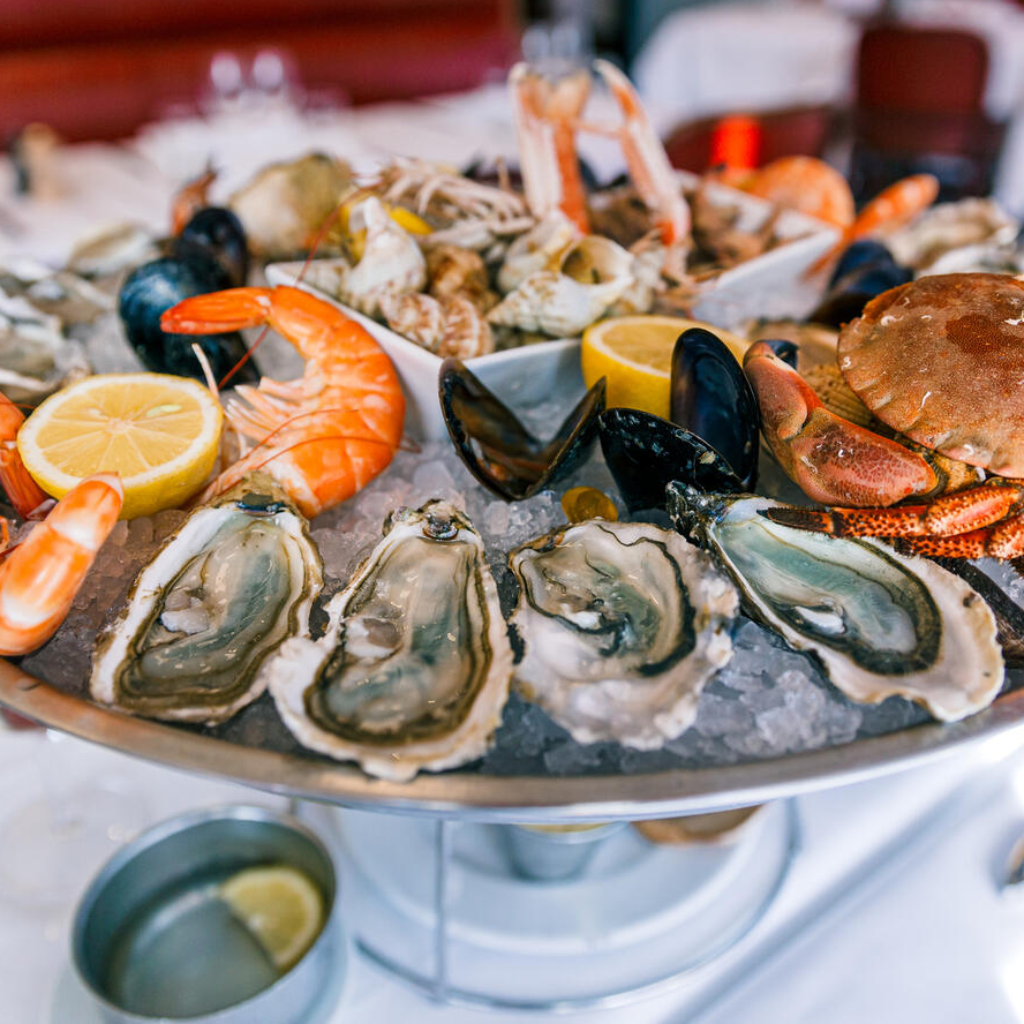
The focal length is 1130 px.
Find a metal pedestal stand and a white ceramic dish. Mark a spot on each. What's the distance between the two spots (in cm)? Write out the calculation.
Metal pedestal stand: at (602, 998), depth ≈ 34.8 cm
White ceramic dish: at (563, 355), depth ≈ 38.8 cm
Difference in the image plane ≈ 20.1 cm
Depth difference = 38.8 - 34.8 = 4.0 cm
Straight-line distance = √(difference in the image plane² + depth difference²) = √(20.1² + 4.0²) = 20.5 cm
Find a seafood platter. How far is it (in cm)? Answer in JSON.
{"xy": [528, 483], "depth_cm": 32.9}
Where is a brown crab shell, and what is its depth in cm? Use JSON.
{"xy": [1001, 373], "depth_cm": 32.3}
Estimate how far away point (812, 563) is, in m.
0.314
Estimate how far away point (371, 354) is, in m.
0.373
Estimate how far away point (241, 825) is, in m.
0.371
